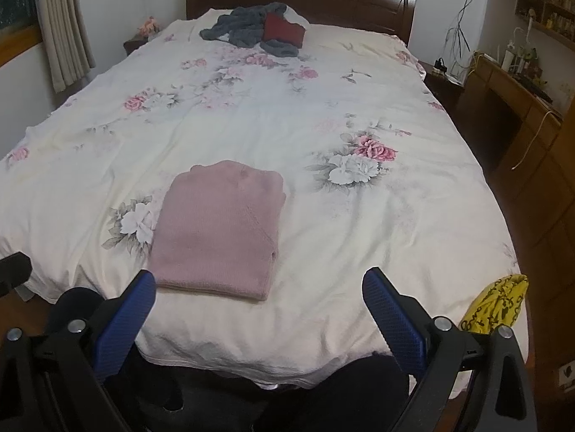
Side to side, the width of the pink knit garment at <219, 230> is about 21.8 cm.
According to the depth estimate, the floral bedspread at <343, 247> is 45.6 cm from the camera.
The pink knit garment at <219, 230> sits 42.9 cm from the camera.
